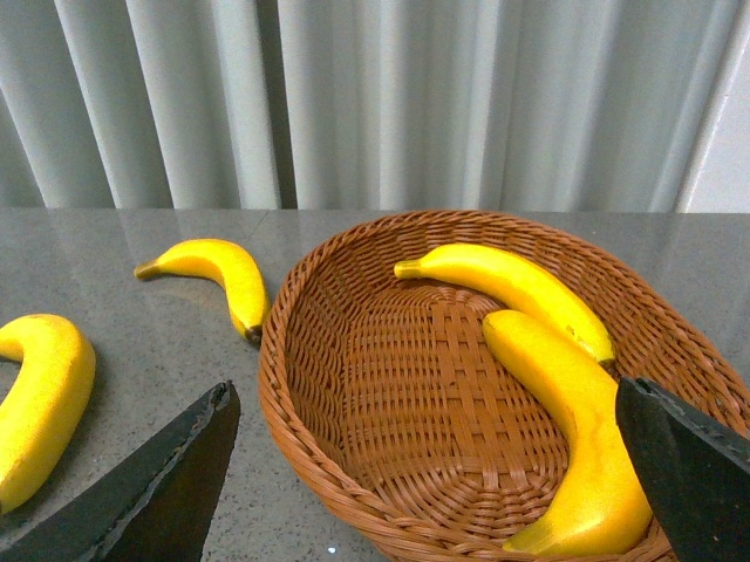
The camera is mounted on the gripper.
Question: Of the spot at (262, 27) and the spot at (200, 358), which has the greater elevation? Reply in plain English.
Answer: The spot at (262, 27) is higher.

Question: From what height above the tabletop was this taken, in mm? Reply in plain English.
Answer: It's 228 mm up.

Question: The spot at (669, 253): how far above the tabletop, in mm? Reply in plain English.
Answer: It's 0 mm up.

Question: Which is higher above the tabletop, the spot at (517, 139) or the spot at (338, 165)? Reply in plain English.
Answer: The spot at (517, 139) is higher.

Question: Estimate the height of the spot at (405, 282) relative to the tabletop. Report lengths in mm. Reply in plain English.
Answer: Its height is 19 mm.

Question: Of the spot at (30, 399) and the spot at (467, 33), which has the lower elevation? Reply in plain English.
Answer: The spot at (30, 399) is lower.

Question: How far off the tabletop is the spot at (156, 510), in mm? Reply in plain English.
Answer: It's 165 mm up.

